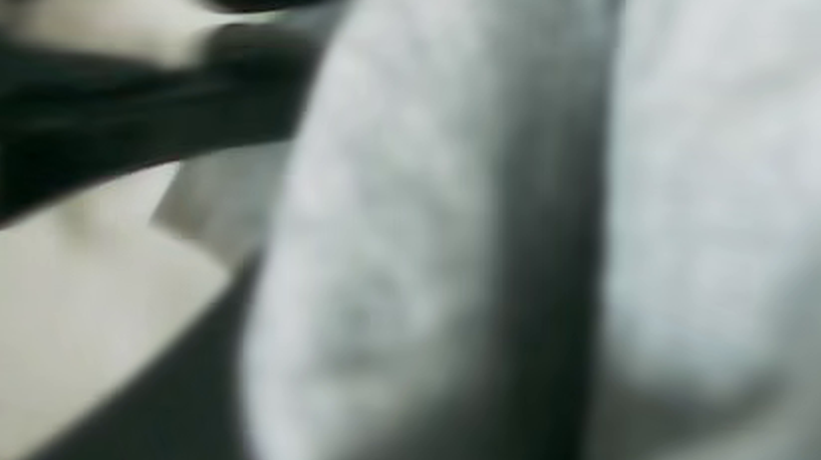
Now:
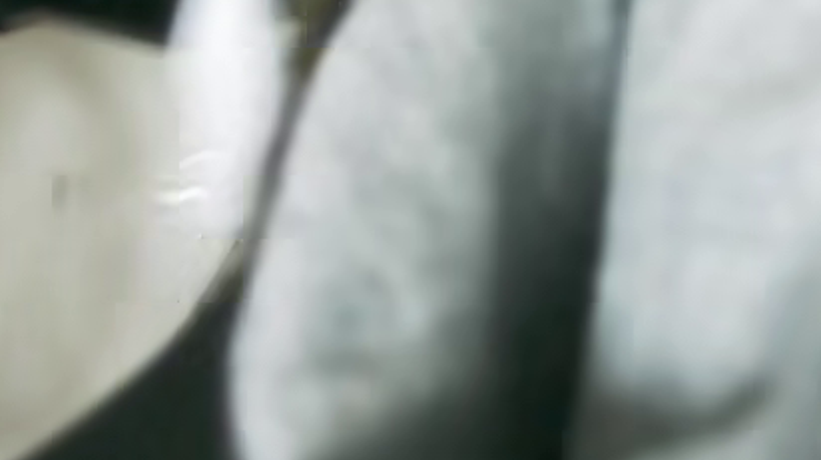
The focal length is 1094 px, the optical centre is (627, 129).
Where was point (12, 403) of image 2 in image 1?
[41, 376]
